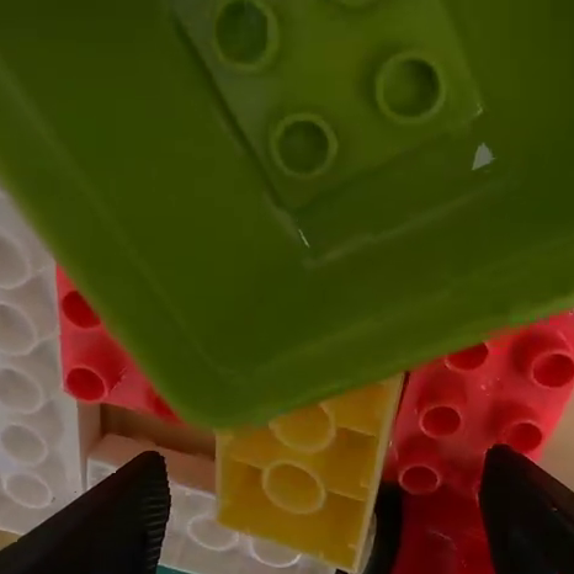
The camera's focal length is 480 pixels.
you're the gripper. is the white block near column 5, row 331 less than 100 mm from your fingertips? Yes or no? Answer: Yes.
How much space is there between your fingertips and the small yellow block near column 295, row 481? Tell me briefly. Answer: roughly 7 mm
